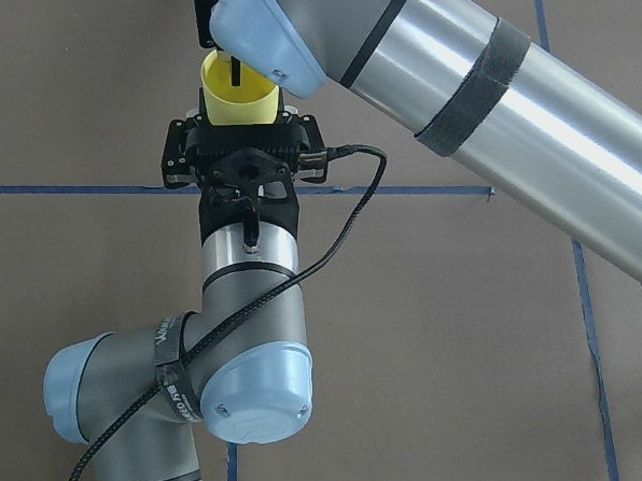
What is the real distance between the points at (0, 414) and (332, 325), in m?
0.371
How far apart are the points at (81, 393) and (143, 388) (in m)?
0.049
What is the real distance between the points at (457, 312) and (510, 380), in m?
0.093
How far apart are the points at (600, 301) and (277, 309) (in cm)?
50.2
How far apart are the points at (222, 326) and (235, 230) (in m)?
0.081
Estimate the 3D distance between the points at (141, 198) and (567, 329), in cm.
50.8
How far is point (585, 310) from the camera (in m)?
0.851
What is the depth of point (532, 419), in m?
0.802
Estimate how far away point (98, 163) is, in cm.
90.9
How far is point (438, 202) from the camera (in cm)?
89.5
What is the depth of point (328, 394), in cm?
81.2
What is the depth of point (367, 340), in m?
0.833
